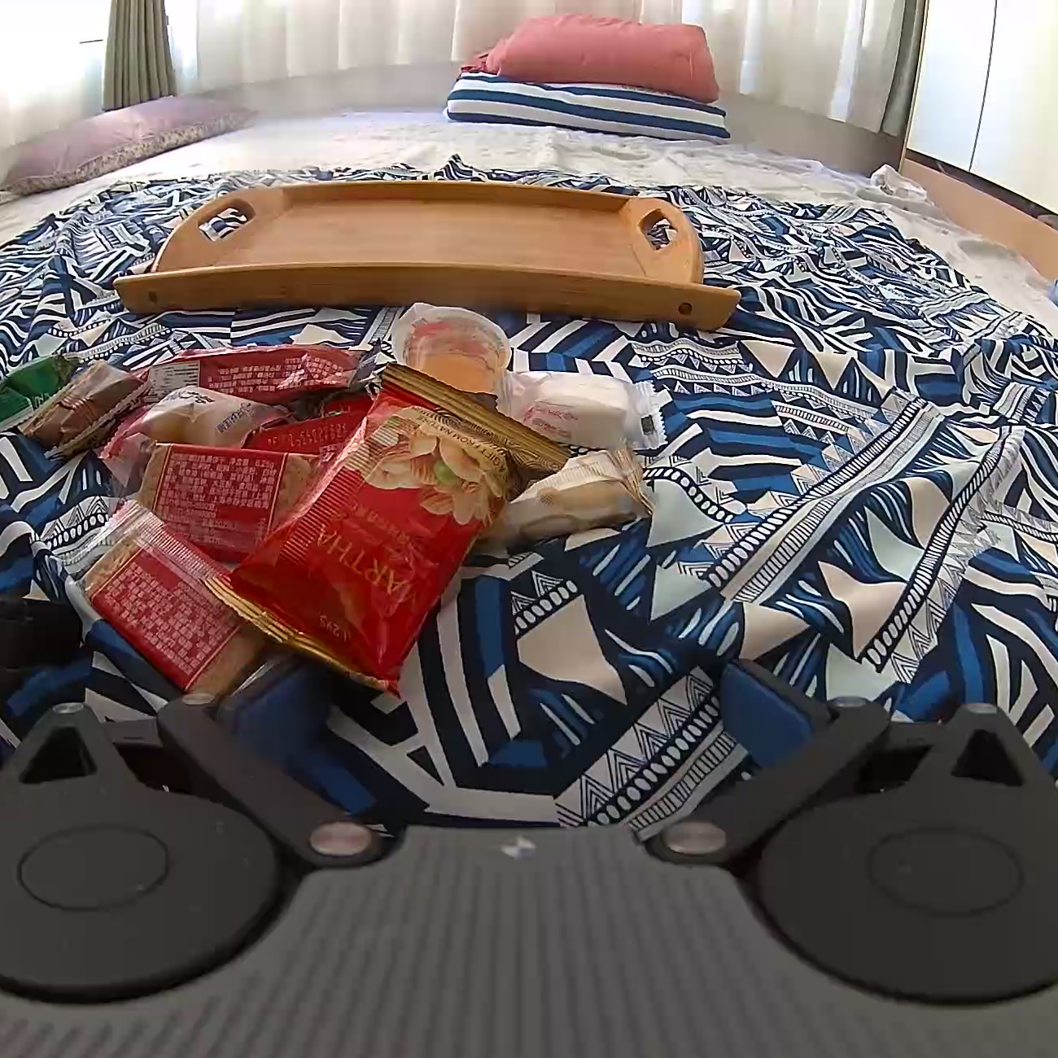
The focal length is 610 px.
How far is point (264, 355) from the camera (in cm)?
22.4
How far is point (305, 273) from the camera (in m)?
0.31
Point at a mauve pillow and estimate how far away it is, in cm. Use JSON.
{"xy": [121, 139], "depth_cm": 99.7}
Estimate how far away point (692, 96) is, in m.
1.12
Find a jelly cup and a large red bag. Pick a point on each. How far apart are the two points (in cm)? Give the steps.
Jelly cup: at (455, 347), depth ≈ 22.4 cm
Large red bag: at (373, 538), depth ≈ 14.2 cm
Difference across the image ≈ 7.1 cm
Depth difference = 22.4 - 14.2 = 8.2 cm
Distance = sqrt(difference across the image^2 + depth difference^2) = sqrt(7.1^2 + 8.2^2) = 10.8 cm
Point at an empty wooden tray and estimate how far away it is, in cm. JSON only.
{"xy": [430, 237], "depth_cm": 40.2}
